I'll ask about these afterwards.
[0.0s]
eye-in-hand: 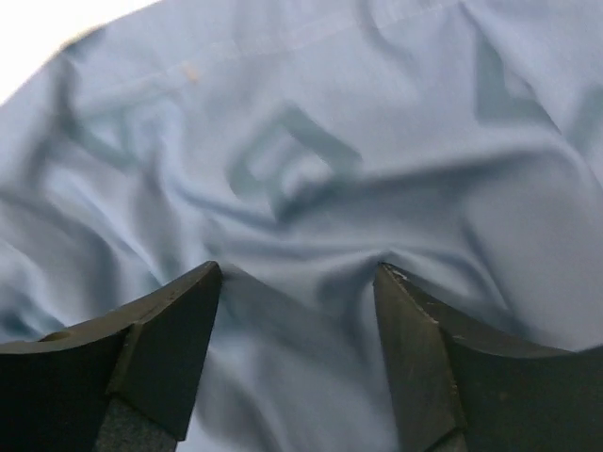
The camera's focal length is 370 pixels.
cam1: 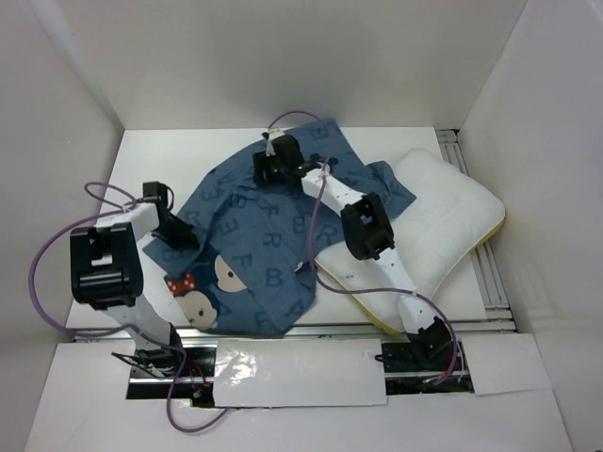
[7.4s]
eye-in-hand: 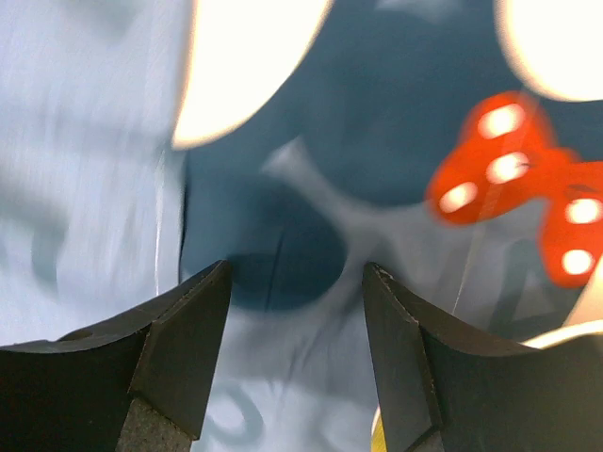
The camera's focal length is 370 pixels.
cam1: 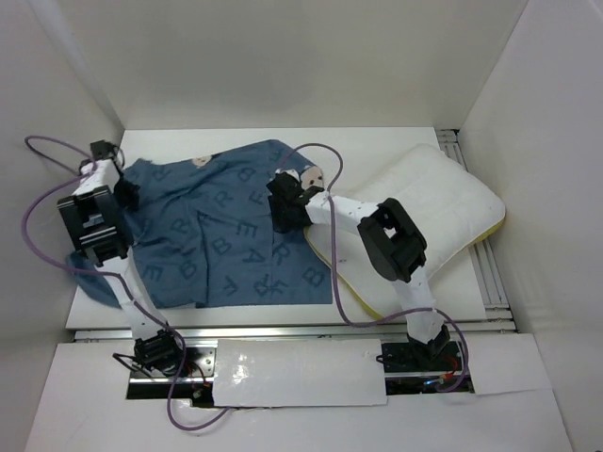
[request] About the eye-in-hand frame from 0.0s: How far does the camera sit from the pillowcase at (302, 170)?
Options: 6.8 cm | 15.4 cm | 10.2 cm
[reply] 15.4 cm
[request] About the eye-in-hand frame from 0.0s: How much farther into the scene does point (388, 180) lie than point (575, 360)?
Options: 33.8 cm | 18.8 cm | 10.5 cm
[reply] 10.5 cm
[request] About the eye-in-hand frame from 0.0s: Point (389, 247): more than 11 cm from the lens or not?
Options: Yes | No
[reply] Yes
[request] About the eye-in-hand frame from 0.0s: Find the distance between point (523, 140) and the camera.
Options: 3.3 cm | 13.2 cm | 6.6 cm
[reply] 13.2 cm
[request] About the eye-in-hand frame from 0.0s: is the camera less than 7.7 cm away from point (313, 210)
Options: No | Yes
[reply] No
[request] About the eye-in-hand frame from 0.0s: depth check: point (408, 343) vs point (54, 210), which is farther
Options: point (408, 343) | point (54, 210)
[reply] point (54, 210)
